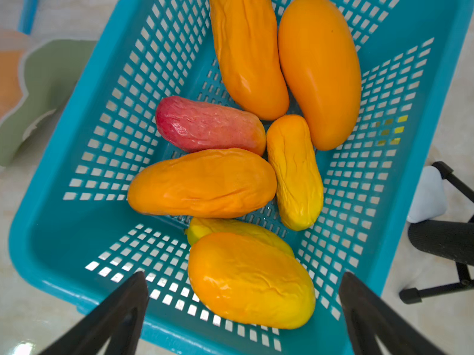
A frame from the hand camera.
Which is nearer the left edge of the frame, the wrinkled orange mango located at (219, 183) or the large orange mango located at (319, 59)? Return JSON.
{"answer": "the wrinkled orange mango"}
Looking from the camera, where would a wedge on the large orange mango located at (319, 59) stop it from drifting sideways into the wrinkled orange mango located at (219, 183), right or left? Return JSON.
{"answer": "left"}
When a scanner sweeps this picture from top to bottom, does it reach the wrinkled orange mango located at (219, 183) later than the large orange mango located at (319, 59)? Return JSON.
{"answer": "yes"}
